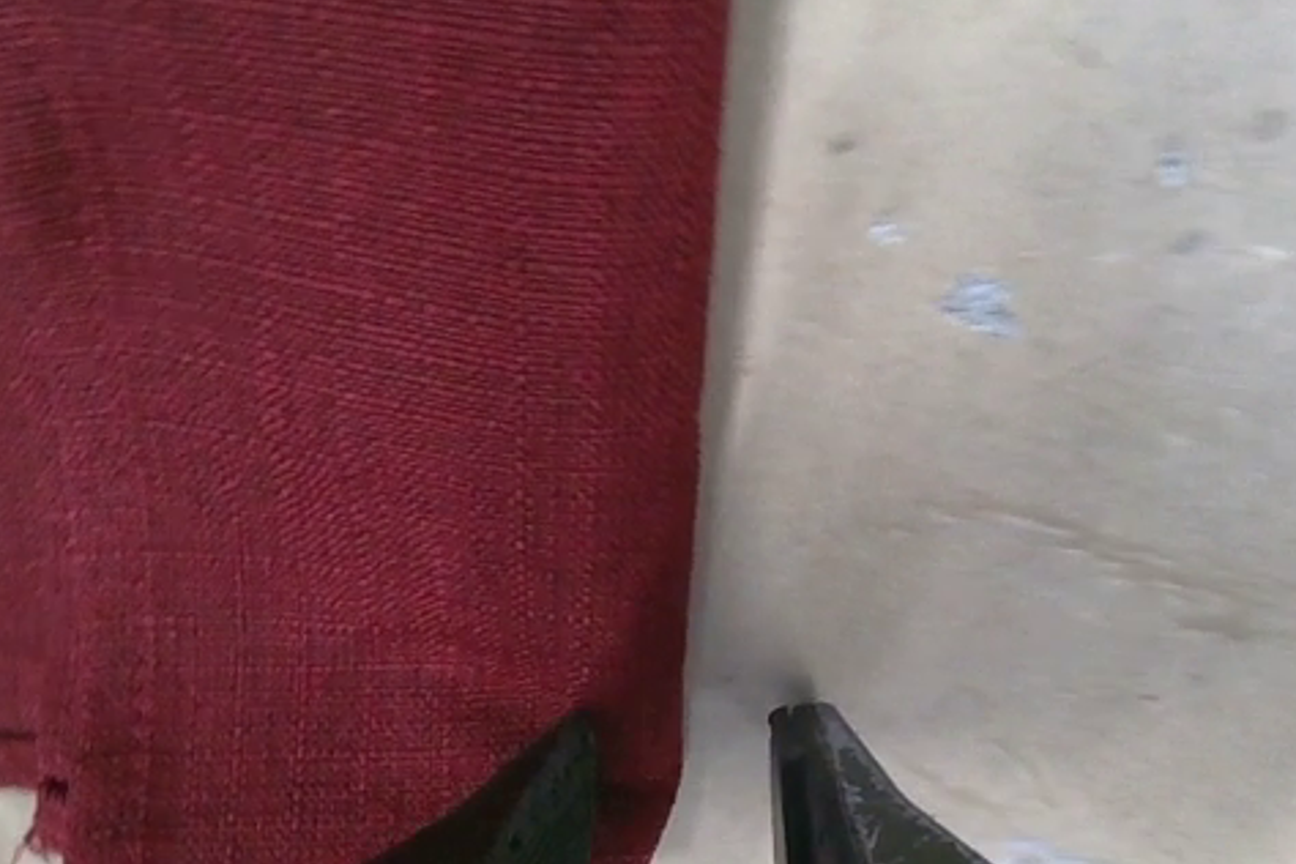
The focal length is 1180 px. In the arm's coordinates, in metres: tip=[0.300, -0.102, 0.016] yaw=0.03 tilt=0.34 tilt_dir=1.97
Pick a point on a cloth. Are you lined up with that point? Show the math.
Cloth: at (151, 184)
Spot straight below the gripper: (707, 702)
Gap right in the picture ≈ -0.057 m
Gap up in the picture ≈ 0.066 m
Picture right, in the arm's axes = (cos(yaw), sin(yaw)) = (cos(0.03), sin(0.03)) = (1.000, 0.030)
Picture up, in the arm's axes = (-sin(yaw), cos(yaw)) = (-0.030, 1.000)
Move = gap right × picture right + gap up × picture up = -0.057 × (1.000, 0.030) + 0.066 × (-0.030, 1.000) = (-0.059, 0.064) m
Target = tip + move = (0.300, -0.102) + (-0.059, 0.064) = (0.241, -0.038) m
Distance to move = √((-0.059)² + 0.064²) = 0.087 m
Lined up (within 0.02 m)? 0.087 ≥ 0.02, so no
